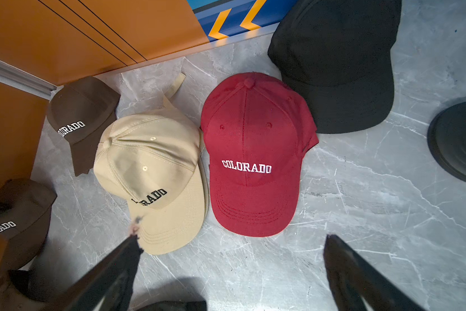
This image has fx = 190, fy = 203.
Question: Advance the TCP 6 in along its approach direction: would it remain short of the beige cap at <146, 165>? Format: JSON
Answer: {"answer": true}

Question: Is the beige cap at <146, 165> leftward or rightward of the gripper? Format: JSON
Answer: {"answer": "left"}

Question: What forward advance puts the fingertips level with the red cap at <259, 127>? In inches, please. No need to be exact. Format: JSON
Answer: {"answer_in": 7}

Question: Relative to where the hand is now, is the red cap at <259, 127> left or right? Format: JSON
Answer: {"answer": "right"}

